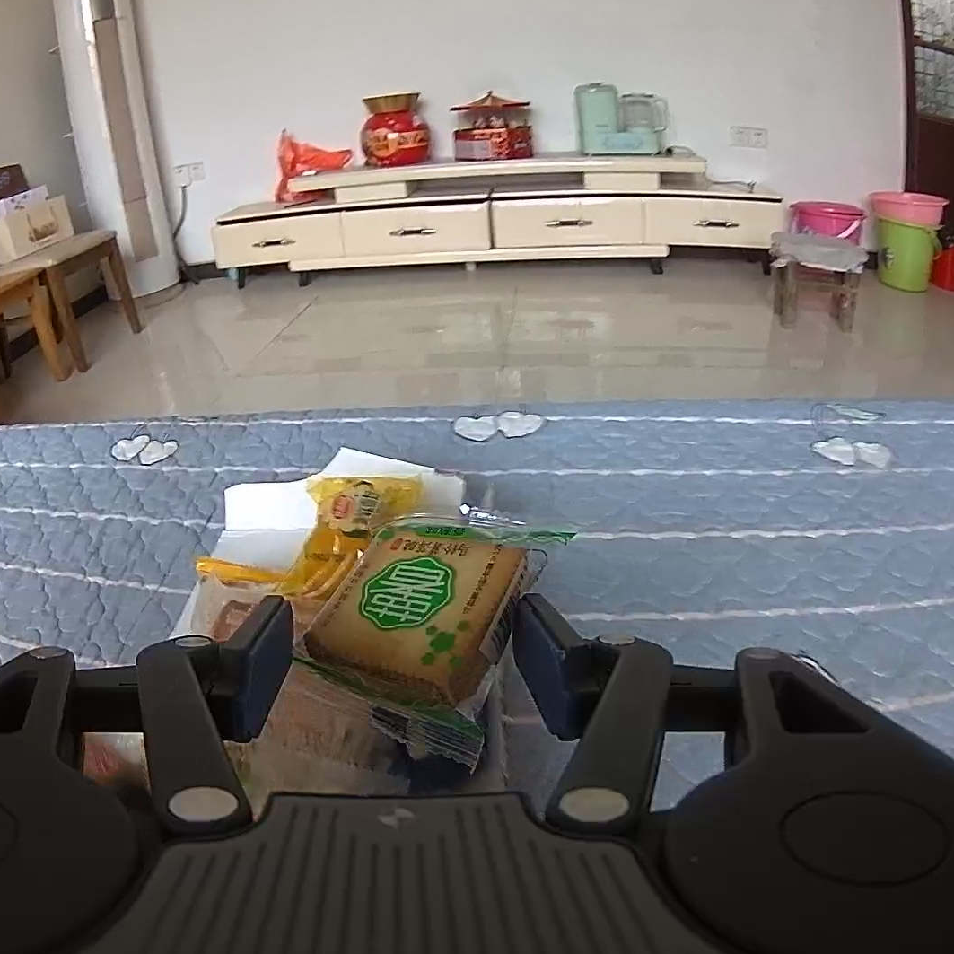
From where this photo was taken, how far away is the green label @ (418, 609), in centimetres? about 13.3 centimetres
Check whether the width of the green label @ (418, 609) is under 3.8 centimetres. yes
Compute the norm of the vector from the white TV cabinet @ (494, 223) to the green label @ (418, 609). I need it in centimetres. about 244.9 centimetres
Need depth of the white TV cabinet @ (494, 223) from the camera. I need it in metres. about 2.349 metres
